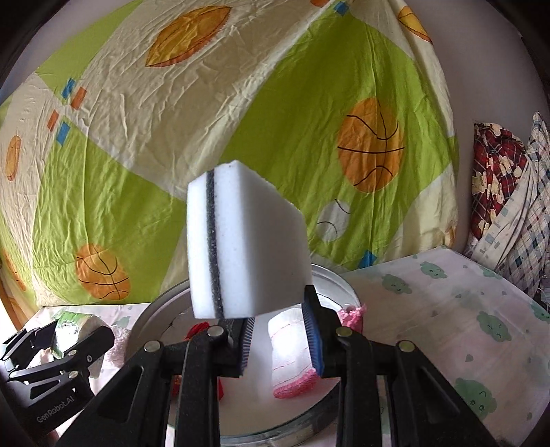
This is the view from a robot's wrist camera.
Please compare the point at (338, 115) and the point at (224, 345) and say which is nearer to the camera. The point at (224, 345).
Estimate how far the point at (188, 298) lies from the point at (224, 345) in the physical scene. 0.265 metres.
Please report the distance between the lens and the point at (122, 100). 0.213 metres.
The point at (382, 112) or the point at (146, 110), which one's closer? The point at (146, 110).
Checking: how far is the point at (451, 213) from my camera right now? 0.318 metres.
What's the distance to the point at (188, 298) from the camera position? 0.304 metres.
Estimate how far the point at (338, 115) lies from the point at (146, 110) in the physical scene. 0.299 metres.
